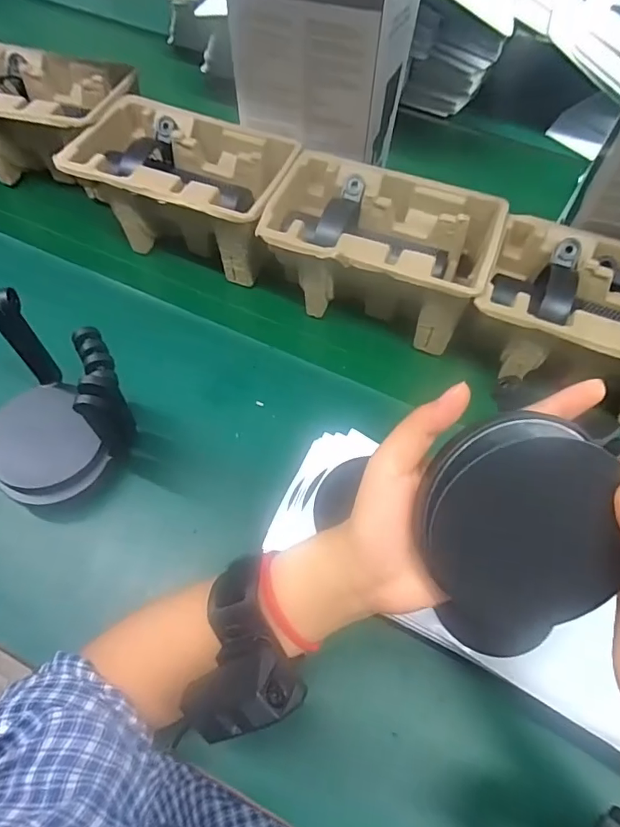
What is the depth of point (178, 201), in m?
0.52
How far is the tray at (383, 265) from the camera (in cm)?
52.9
